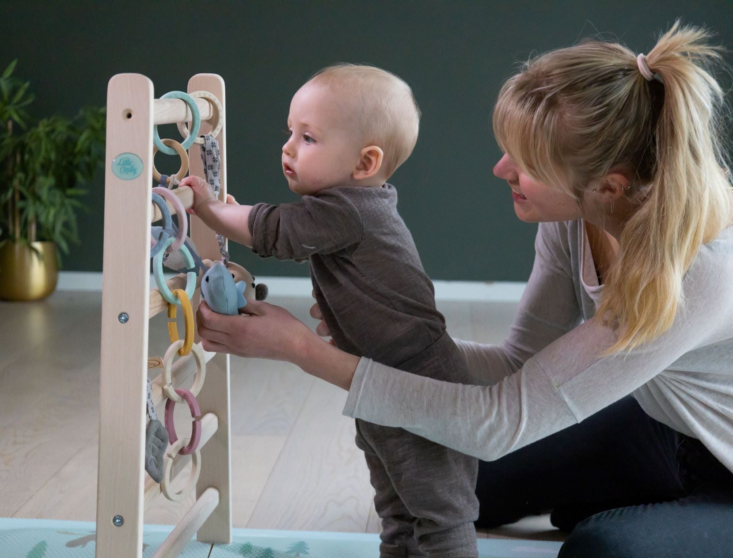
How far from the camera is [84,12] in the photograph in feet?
11.5

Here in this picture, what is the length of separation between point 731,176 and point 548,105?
328mm

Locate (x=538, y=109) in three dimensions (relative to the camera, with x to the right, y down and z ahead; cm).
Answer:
(25, -24, 116)

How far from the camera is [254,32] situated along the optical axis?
3.52 meters

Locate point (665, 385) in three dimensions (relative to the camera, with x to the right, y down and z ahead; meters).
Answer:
(0.48, 0.17, 1.29)

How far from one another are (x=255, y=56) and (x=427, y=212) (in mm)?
1023

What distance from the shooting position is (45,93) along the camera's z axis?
3594 mm

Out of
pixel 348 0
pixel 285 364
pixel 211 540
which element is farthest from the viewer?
pixel 348 0

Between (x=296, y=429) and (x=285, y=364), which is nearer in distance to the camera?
(x=296, y=429)

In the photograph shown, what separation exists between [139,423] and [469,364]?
29.2 inches

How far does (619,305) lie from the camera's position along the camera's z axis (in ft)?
3.65

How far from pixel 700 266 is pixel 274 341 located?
61 cm

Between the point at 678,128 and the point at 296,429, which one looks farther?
the point at 296,429

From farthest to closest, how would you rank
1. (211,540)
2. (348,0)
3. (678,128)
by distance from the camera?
(348,0) → (211,540) → (678,128)

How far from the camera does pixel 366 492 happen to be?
1.90 metres

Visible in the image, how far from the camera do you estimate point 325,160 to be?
1.25m

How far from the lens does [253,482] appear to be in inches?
75.7

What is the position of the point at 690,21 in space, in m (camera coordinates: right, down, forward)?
(1.38, -1.09, 3.43)

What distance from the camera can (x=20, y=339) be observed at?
290 cm

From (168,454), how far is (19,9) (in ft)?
9.77

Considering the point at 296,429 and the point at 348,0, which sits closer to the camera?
the point at 296,429

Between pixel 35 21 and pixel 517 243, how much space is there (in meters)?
2.34

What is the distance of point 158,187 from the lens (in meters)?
1.08
